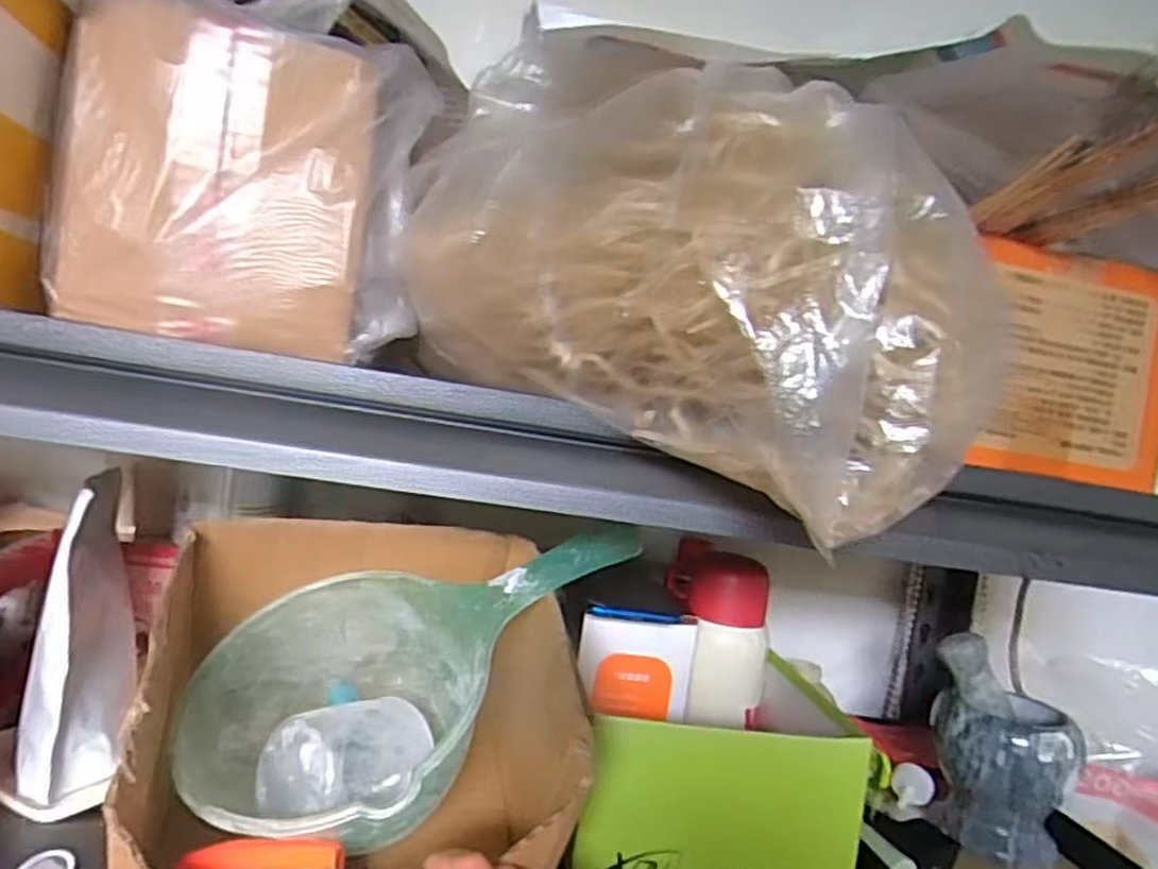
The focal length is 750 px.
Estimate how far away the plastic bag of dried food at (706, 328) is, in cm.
38.9
